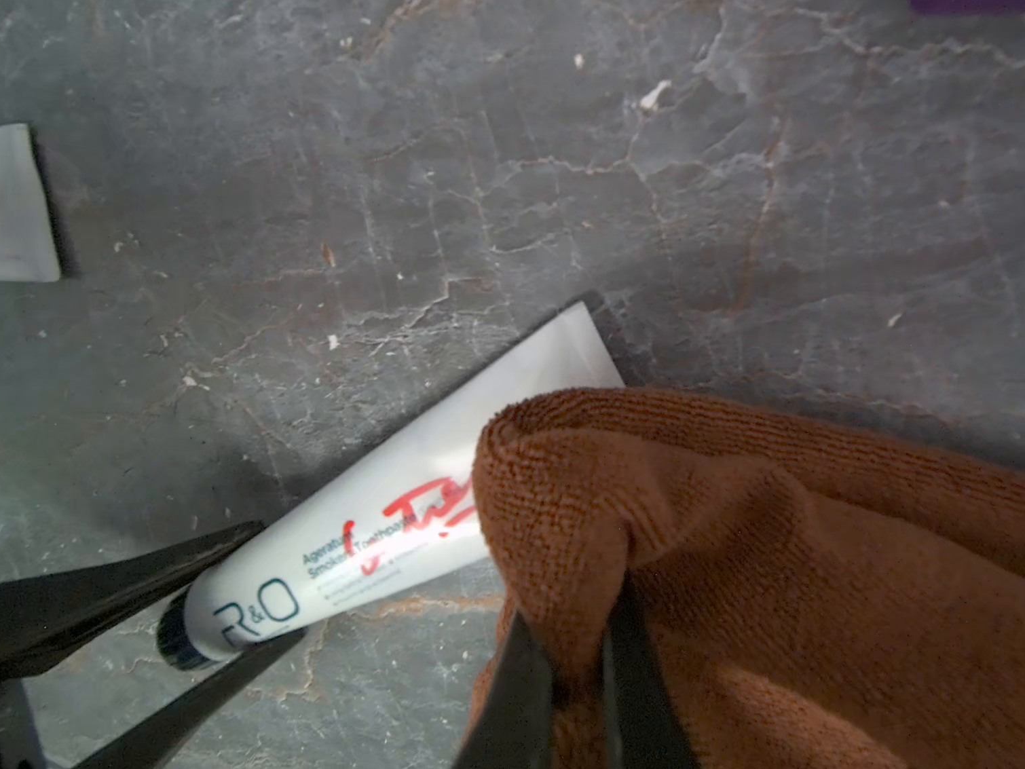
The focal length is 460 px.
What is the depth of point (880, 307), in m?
0.105
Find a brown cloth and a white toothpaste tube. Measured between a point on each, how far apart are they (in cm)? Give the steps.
Brown cloth: at (903, 607), depth ≈ 8.8 cm
White toothpaste tube: at (383, 531), depth ≈ 13.0 cm
Gap across the image ≈ 11.8 cm
Depth gap = 13.0 − 8.8 = 4.2 cm
Distance = √(gap across the image² + depth gap²) = √(11.8² + 4.2²) = 12.5 cm
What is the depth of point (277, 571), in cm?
14.0
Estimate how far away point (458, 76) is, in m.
0.117
